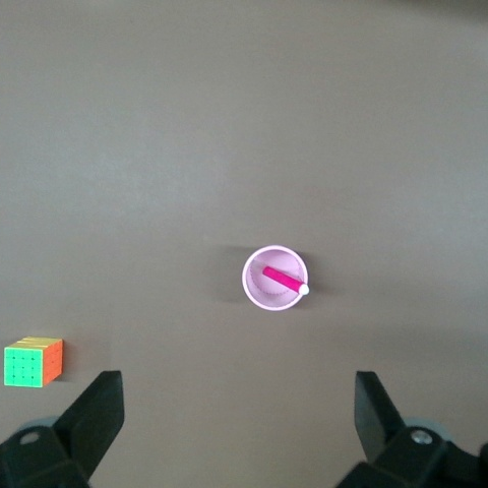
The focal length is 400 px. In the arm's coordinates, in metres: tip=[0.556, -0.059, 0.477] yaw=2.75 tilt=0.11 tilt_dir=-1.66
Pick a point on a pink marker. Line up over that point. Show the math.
Pink marker: at (289, 282)
Spot straight below the gripper: (268, 292)
Offset right in the image: about 0.031 m
Offset up in the image: about 0.020 m
Image right, in the arm's axes = (cos(yaw), sin(yaw)) = (cos(2.75), sin(2.75)) = (-0.924, 0.382)
Image up, in the arm's axes = (-sin(yaw), cos(yaw)) = (-0.382, -0.924)
Move = offset right * image right + offset up * image up = 0.031 * (-0.924, 0.382) + 0.020 * (-0.382, -0.924) = (-0.036, -0.007) m
New position = tip + move = (0.556, -0.059) + (-0.036, -0.007) = (0.520, -0.066) m
Distance to move = sqrt((-0.036)^2 + (-0.007)^2) = 0.037 m
Already lined up (within 0.02 m)? 0.037 >= 0.02, so no
